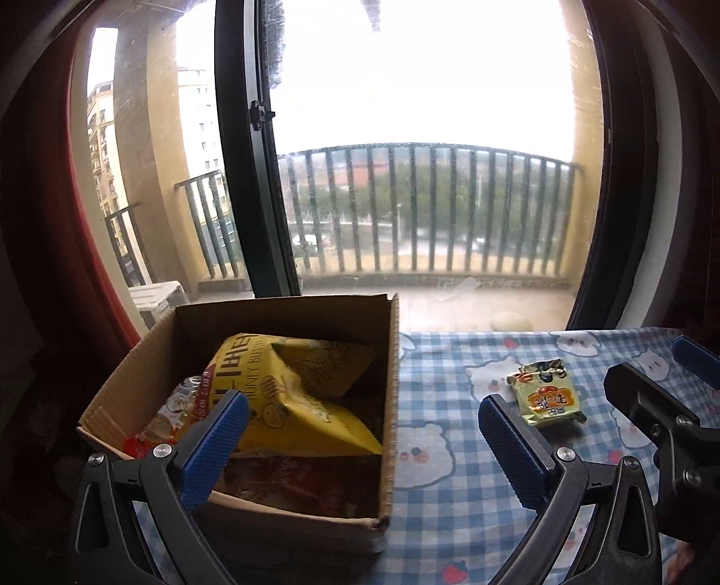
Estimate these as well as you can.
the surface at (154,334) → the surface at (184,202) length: 2327 mm
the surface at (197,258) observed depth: 2145 mm
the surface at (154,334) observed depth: 225 mm
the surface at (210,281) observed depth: 2203 mm
